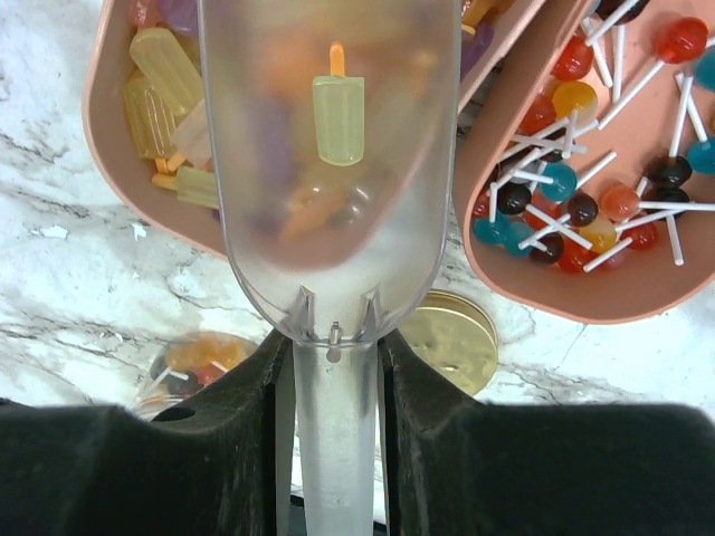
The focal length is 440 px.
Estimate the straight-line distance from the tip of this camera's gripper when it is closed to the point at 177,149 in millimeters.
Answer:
87

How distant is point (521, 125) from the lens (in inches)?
6.16

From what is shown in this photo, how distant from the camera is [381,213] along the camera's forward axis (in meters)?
0.114

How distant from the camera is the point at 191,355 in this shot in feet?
0.784

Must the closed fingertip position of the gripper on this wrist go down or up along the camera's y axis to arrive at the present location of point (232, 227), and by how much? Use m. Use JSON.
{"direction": "up", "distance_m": 0.031}

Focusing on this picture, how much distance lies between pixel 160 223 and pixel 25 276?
0.127 m

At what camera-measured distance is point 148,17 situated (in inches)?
5.16

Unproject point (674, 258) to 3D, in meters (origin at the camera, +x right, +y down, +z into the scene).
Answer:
(0.127, -0.005, 0.176)

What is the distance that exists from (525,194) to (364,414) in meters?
0.109

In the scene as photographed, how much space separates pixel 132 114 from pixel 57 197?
82mm

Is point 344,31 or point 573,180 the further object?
point 573,180

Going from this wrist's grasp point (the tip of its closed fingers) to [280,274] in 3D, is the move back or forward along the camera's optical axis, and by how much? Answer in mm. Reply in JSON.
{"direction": "back", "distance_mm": 31}

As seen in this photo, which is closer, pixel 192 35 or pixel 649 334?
pixel 192 35

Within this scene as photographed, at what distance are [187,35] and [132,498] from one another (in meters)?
0.138

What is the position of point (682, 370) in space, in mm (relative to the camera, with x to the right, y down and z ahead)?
(187, 58, 253)

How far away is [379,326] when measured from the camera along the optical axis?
123mm

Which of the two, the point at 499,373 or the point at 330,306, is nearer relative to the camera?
the point at 330,306

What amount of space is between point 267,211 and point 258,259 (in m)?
0.013

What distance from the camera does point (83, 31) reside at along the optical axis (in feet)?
0.524

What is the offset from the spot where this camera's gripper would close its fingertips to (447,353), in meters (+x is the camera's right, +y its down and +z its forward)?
(0.052, 0.025, 0.085)

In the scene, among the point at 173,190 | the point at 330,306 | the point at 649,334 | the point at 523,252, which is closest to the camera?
the point at 330,306

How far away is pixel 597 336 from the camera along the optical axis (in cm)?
23.9

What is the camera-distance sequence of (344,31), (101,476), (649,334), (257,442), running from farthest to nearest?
(649,334) > (344,31) > (257,442) > (101,476)

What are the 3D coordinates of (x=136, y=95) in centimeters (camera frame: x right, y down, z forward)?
(-7.5, -5.9, 14.5)

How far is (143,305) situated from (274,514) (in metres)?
0.185

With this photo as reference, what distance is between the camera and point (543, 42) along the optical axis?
0.408 ft

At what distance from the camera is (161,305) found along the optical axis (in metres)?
0.235
